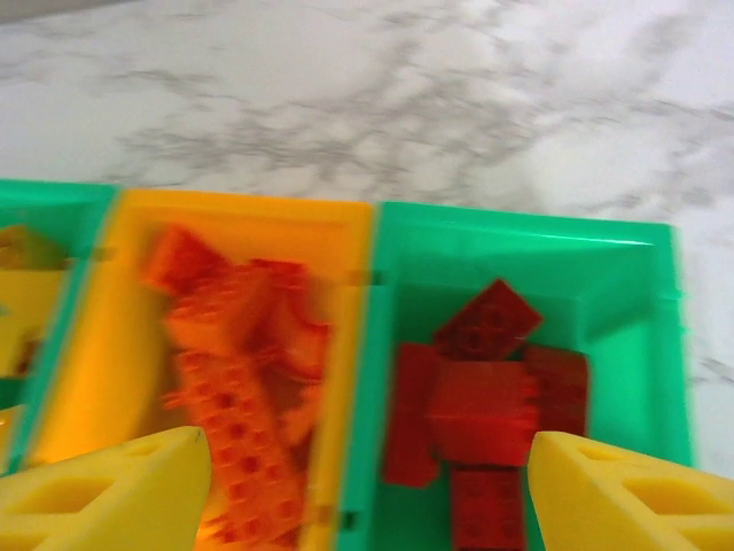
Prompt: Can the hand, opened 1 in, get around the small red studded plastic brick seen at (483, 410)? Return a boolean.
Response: false

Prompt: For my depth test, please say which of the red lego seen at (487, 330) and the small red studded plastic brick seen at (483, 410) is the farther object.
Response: the red lego

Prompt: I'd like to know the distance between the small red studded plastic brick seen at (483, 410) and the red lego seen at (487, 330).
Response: 2.1 in

